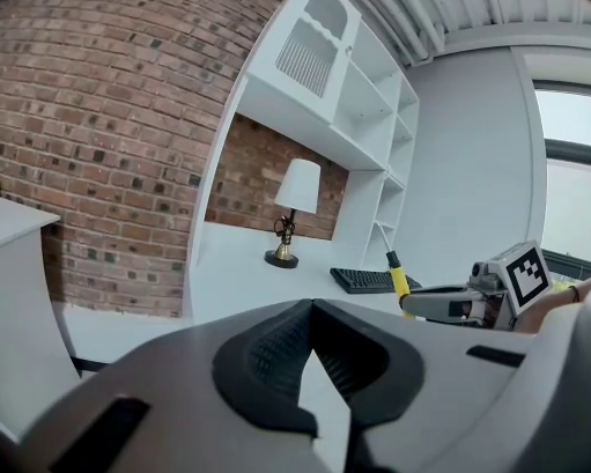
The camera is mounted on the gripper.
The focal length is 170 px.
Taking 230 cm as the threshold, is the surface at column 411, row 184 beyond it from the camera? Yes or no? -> No
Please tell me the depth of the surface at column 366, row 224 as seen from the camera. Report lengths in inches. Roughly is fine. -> ~32 in
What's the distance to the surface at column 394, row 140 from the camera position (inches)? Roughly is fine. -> ~36 in
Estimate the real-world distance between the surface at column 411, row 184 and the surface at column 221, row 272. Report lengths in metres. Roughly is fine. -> ~1.35 m
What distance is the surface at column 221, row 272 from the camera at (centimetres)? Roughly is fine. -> ~45 cm
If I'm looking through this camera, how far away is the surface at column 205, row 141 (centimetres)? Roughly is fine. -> ~58 cm
